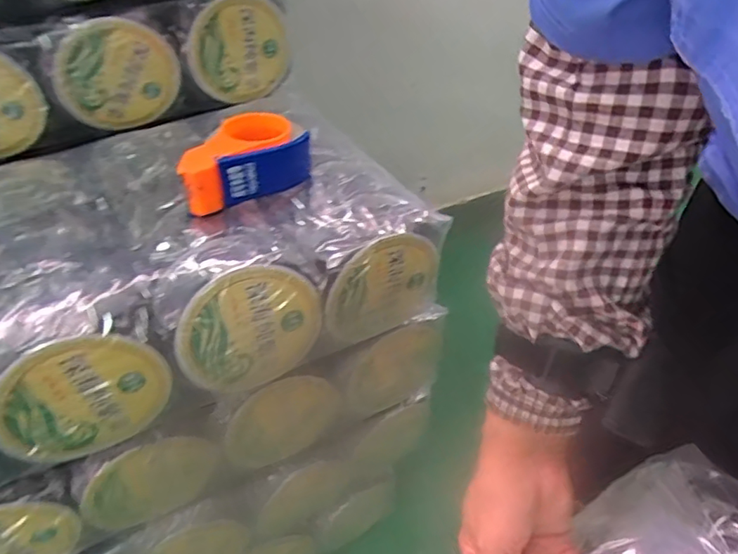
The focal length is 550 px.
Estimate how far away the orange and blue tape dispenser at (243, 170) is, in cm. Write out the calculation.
Edge pixels: (180, 177), (310, 134)
Real span ≈ 15.9 cm
Apparent span = √((310 - 180)² + (177 - 134)²) = 137 px
Distance from the camera = focal length × real span / apparent span = 550 × 15.9 / 137 = 63.8 cm
